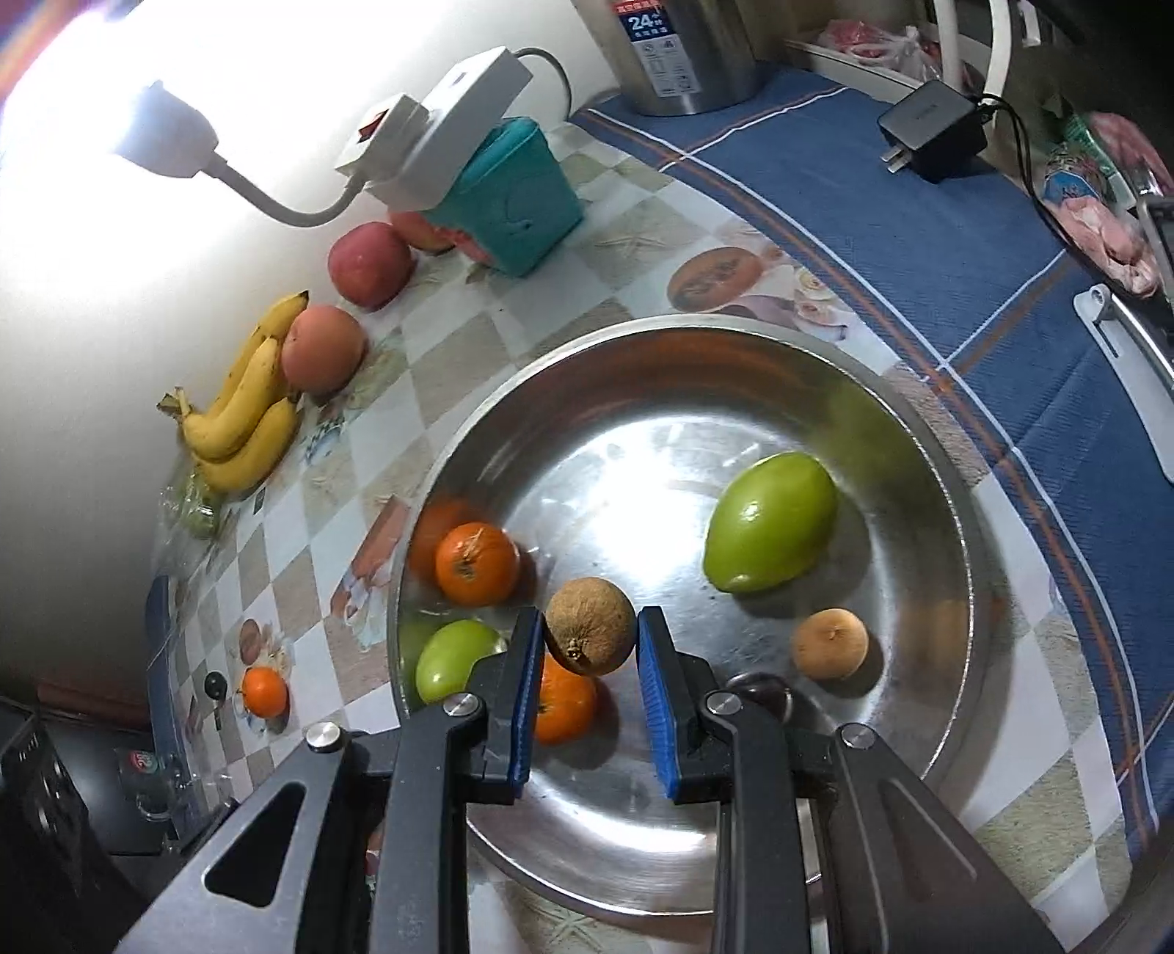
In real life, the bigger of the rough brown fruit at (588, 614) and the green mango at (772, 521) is the green mango.
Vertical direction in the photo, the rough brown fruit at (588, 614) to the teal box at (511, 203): up.
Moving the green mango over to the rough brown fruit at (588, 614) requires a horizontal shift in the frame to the left.
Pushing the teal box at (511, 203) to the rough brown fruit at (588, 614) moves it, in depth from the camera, closer
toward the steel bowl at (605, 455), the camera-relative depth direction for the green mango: farther
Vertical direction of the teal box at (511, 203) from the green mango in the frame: up
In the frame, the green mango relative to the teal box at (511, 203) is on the right.
